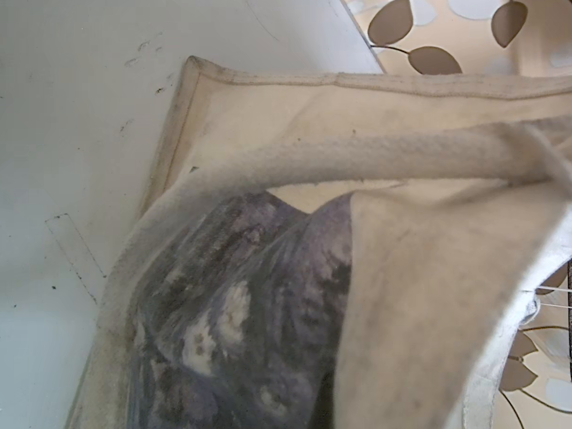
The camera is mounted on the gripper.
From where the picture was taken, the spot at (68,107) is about 23.6 cm away.
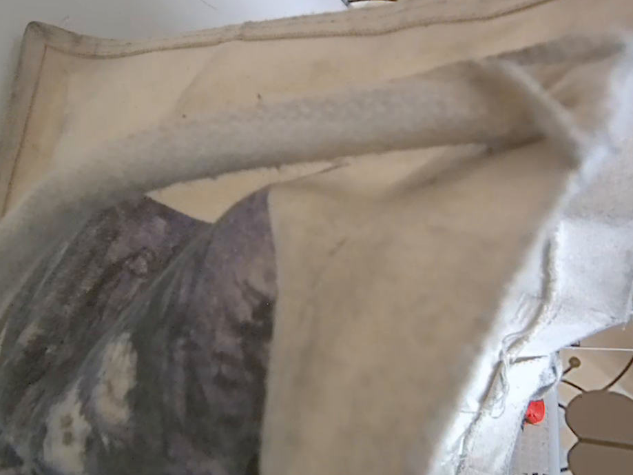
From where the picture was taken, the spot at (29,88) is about 25.3 cm away.
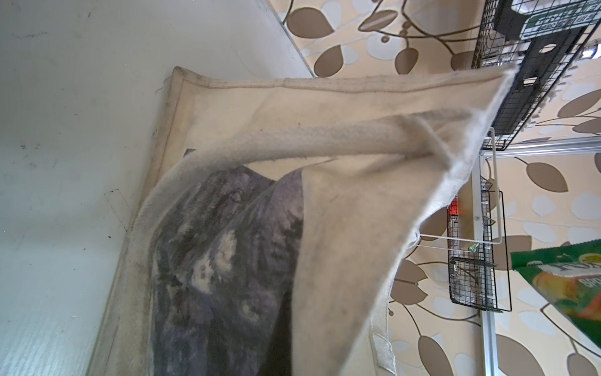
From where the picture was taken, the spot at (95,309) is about 19.1 cm away.
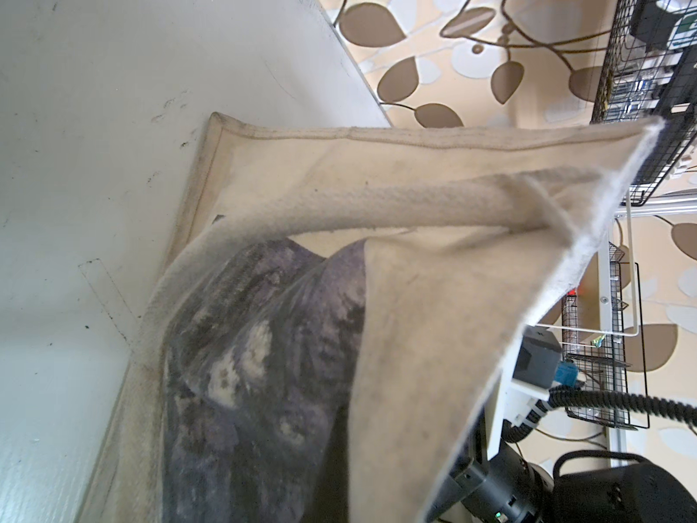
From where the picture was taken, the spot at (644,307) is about 66.3 cm away.
